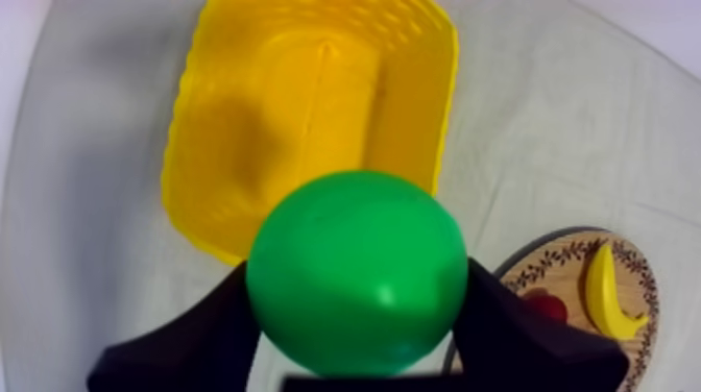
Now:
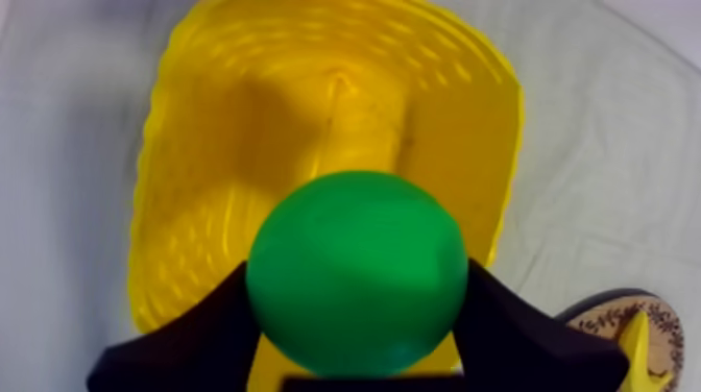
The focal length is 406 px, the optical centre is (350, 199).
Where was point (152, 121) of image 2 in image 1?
[195, 55]
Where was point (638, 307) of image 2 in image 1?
[602, 242]
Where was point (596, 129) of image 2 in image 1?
[540, 86]
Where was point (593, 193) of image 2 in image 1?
[543, 138]
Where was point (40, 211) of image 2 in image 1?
[75, 161]
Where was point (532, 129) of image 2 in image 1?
[483, 85]
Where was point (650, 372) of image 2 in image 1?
[624, 312]
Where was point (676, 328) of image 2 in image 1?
[645, 269]
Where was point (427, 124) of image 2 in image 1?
[394, 76]
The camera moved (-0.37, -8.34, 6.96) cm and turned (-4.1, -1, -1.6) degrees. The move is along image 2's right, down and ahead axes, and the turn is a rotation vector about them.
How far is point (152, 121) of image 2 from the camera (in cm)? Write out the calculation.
Match in image 1: (195, 55)
Lens distortion: too large to triangulate
Depth by eye ≈ 18.0 cm
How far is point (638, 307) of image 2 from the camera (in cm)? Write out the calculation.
Match in image 1: (602, 242)
Lens distortion: too large to triangulate
Depth by eye ≈ 32.6 cm
